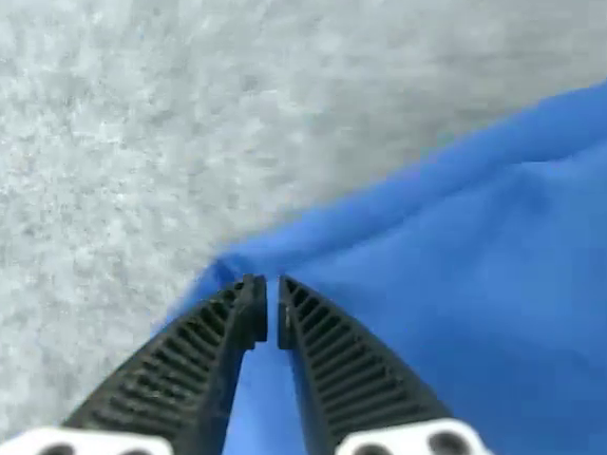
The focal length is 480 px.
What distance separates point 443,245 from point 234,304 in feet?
0.229

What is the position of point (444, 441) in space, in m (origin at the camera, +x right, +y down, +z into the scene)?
(0.023, 0.035, 0.080)

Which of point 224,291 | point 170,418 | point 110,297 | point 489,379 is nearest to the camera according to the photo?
point 170,418

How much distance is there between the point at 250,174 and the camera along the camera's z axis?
0.551 feet

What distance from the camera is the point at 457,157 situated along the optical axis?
153mm

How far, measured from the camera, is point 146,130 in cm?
17.0

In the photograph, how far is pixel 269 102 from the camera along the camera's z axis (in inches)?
6.56

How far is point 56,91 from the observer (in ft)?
0.560

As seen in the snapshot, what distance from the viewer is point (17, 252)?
0.567ft

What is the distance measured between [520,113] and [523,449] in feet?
0.343

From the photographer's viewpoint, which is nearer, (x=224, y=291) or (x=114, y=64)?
(x=224, y=291)

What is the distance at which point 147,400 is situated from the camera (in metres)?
0.088

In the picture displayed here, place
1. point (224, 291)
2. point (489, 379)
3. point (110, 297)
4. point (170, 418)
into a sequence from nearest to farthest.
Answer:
point (170, 418)
point (224, 291)
point (489, 379)
point (110, 297)

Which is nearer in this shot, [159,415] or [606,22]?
[159,415]

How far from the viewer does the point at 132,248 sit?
17.1 centimetres

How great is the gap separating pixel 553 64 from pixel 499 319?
0.086 metres

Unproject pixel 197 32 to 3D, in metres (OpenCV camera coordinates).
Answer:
(-0.037, -0.068, 0.167)

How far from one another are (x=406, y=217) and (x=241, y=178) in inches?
2.31

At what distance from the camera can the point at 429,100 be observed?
163 mm

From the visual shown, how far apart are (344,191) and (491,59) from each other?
66mm

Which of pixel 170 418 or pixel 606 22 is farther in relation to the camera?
pixel 606 22

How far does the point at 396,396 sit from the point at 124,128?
0.132 m

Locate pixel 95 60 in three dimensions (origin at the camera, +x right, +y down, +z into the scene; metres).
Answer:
(-0.074, -0.059, 0.170)
